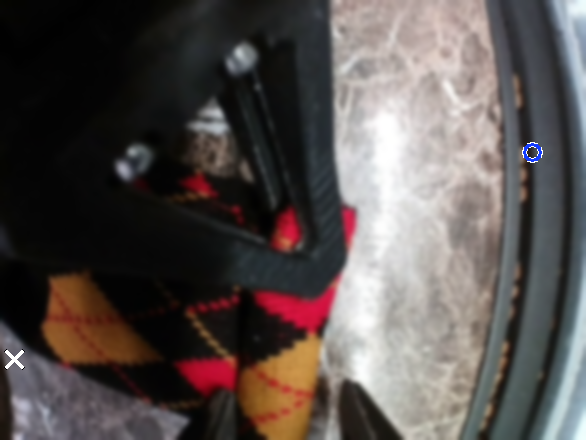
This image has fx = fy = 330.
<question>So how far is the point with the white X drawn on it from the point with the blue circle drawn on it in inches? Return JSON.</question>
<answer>{"answer_in": 9.7}</answer>
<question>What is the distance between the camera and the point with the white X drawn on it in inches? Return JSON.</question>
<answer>{"answer_in": 3.8}</answer>
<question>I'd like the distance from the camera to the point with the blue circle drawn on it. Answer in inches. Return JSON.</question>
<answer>{"answer_in": 4.7}</answer>
